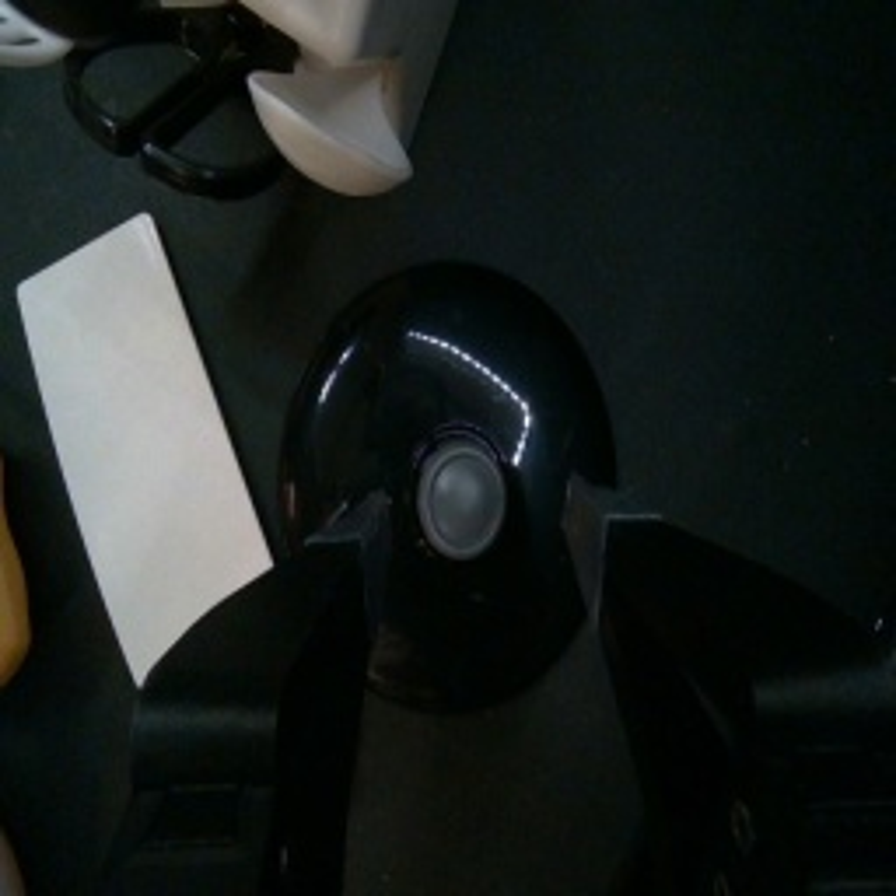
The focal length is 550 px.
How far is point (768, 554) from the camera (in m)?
0.19
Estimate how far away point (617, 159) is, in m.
0.18
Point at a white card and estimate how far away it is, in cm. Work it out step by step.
Position in the image: (162, 509)
Edge pixels: (64, 476), (223, 420)
Span in pixels = √((223 - 64)² + (476 - 420)²) = 169 px
Physical span ≈ 5.0 cm
Distance = focal length × physical span / span in pixels = 550 × 5.0 / 169 = 16.3 cm
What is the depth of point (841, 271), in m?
0.19
